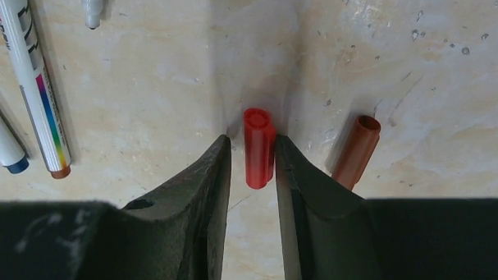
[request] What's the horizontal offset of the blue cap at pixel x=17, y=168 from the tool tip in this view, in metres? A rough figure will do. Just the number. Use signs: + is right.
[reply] -0.12
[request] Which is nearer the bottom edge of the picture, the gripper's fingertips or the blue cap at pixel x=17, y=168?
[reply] The blue cap at pixel x=17, y=168.
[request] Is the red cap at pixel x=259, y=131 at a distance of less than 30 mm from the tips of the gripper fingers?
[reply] Yes.
